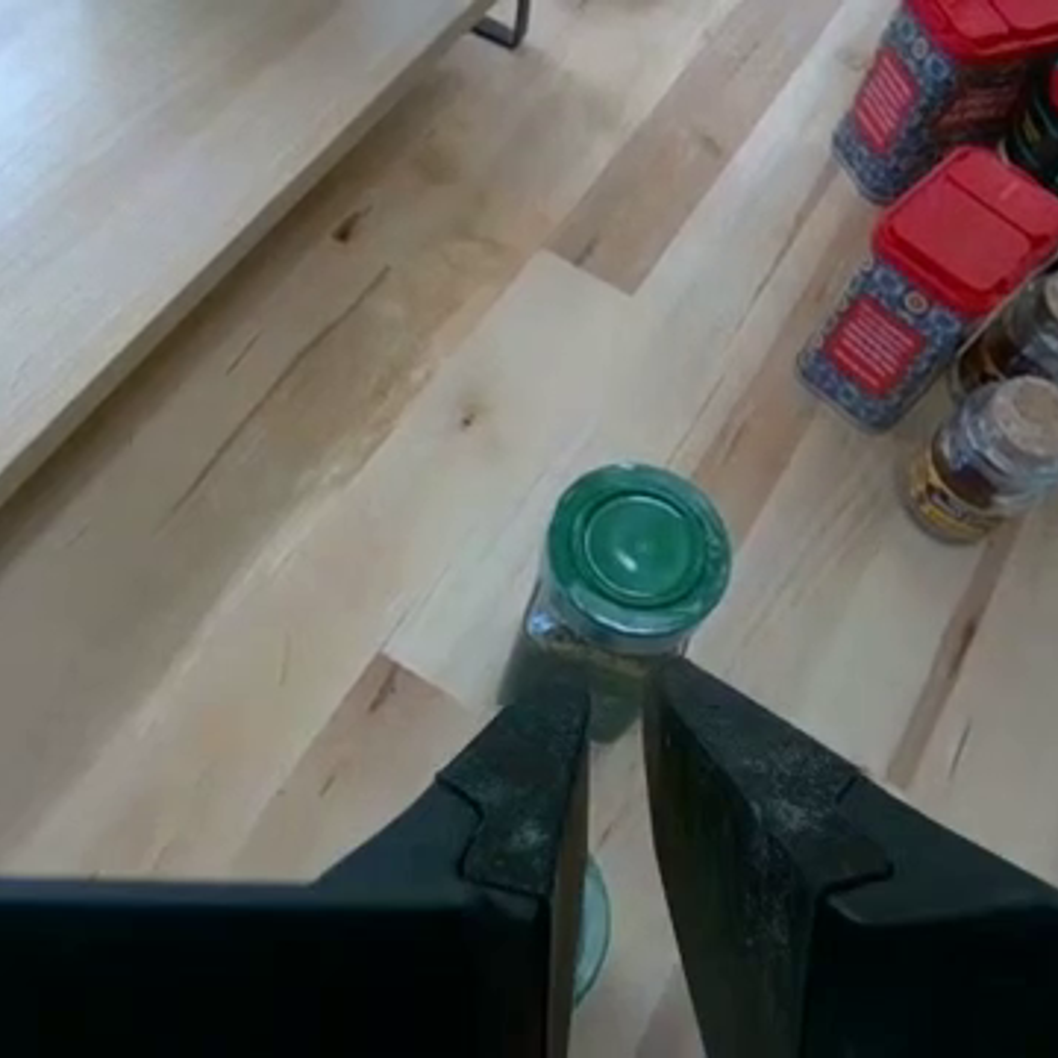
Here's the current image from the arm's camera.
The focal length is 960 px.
If the left and right halves of the photo were swapped, would the small cork jar at x=994, y=459 end up in the left half?
=> yes
If a tool must reach the small cork jar at x=994, y=459 from the side not facing the green-lidded jar at x=636, y=562, is that right or left, from the camera's view?
=> right
